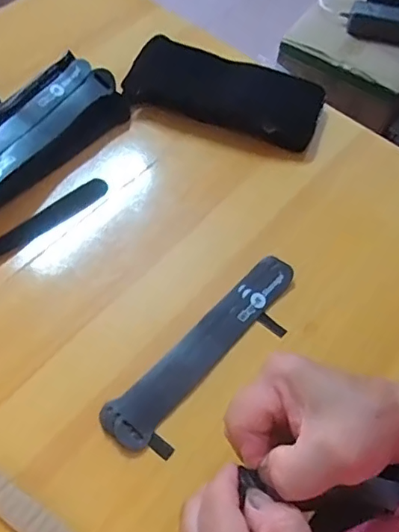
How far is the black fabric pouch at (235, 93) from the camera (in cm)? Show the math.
Opposite edges: (131, 65), (316, 121)
Real size: about 20.4 cm
Size in the image = sqrt((316 - 131)^2 + (121 - 65)^2) = 193 px
Focal length: about 520 px
Depth = focal length * real size / size in the image = 520 * 20.4 / 193 = 55.0 cm
